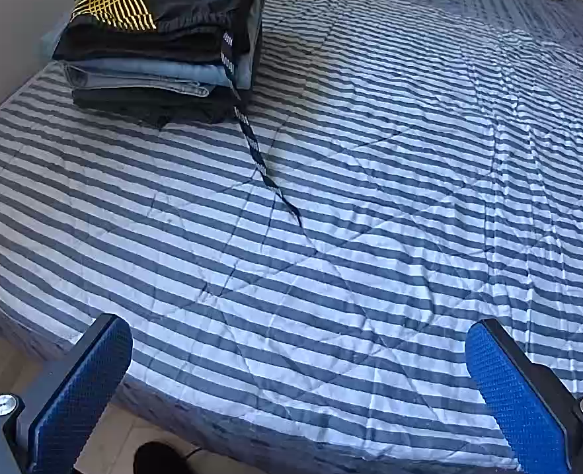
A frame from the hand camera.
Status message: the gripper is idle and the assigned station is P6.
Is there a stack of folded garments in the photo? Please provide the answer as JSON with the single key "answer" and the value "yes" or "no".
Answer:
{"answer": "yes"}
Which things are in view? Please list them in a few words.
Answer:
Folded clothes, dark patterned cord, striped bedcover, blue gripper pads, floor
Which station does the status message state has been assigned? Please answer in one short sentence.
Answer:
The assigned station is P6.
Which is the closer of the two, the spot at (x=15, y=465) or the blue-and-white striped bedcover at (x=429, y=178)?
Answer:
the spot at (x=15, y=465)
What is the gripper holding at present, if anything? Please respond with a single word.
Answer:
Nothing
